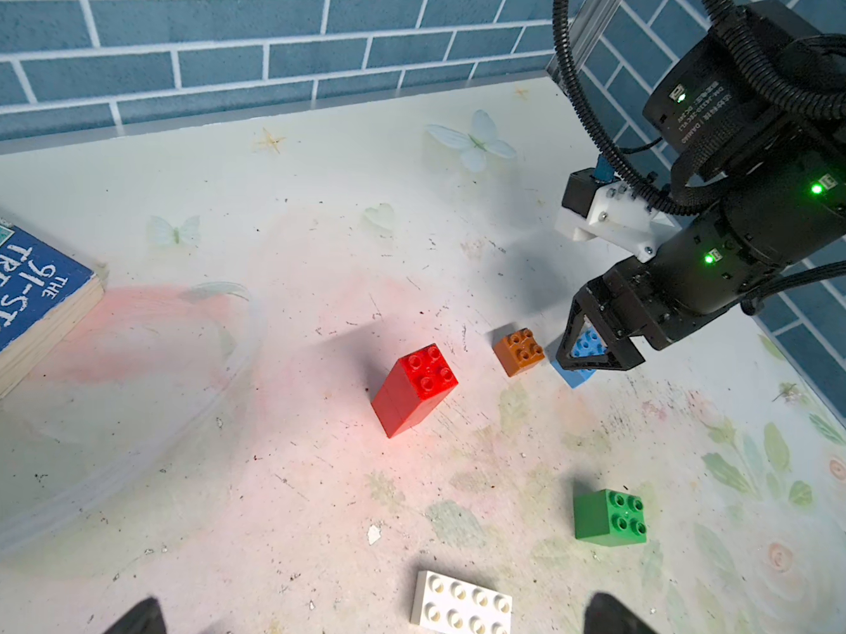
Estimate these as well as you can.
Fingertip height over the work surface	0.213 meters
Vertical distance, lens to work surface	0.318 meters
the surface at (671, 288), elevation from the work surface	0.137 meters
